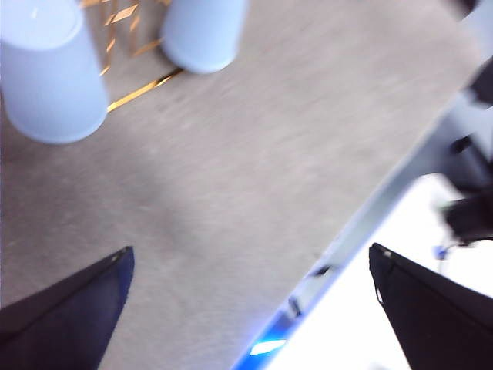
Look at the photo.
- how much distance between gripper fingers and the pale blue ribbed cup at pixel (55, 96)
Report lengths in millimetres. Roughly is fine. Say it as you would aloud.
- two hundred seventeen millimetres
